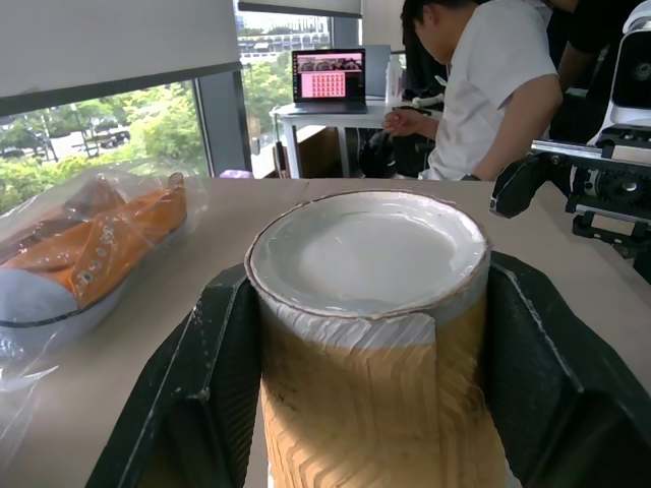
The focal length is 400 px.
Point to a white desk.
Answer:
(317, 119)

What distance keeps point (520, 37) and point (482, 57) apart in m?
0.086

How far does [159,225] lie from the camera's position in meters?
0.430

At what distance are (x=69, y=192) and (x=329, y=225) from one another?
36.1cm

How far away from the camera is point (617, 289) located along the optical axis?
0.391m

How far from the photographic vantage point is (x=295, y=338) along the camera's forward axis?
0.243 feet

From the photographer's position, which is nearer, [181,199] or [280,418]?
[280,418]

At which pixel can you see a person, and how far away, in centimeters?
(478, 92), 99.3 centimeters

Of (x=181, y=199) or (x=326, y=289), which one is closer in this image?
(x=326, y=289)

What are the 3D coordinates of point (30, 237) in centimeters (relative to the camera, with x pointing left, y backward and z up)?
(24.3, -32.7, 0.5)

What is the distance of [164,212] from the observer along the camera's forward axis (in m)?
0.441

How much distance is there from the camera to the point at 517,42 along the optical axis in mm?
882

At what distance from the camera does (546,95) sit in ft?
2.780

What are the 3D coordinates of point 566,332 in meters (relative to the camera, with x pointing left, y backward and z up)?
(-0.037, -0.062, -0.014)

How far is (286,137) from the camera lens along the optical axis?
140.1 cm

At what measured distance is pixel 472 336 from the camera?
0.076m

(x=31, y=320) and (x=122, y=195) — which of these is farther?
(x=122, y=195)

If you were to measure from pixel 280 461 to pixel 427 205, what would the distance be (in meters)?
0.071

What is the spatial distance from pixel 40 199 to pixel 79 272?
0.088 metres

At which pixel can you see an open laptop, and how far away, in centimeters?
(331, 76), 152.1 centimeters
